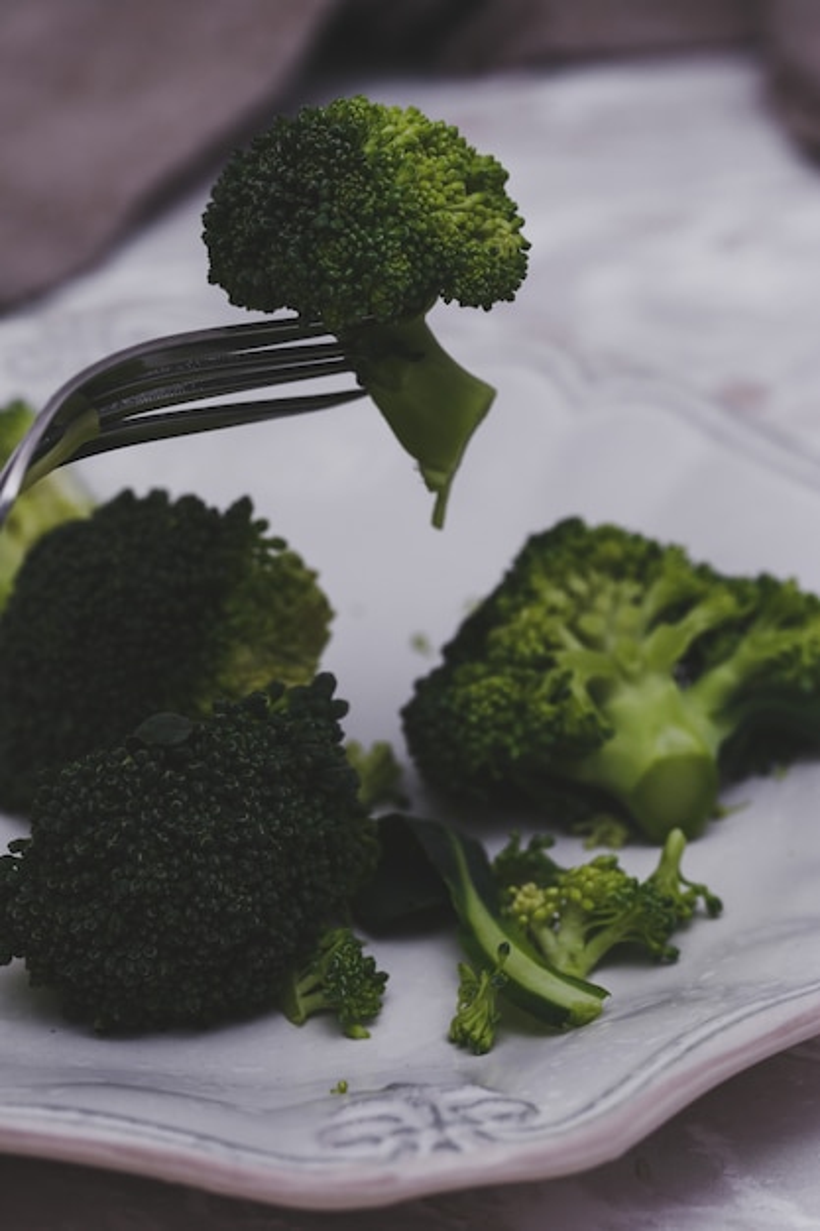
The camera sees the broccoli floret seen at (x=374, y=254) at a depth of 399mm.
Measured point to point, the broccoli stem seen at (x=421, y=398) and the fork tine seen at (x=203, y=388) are 35mm apart.
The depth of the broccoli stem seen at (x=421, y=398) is 428mm.
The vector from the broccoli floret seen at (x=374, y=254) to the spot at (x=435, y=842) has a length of 87mm.
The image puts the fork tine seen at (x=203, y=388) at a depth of 412mm.
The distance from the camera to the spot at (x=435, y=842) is 427mm.
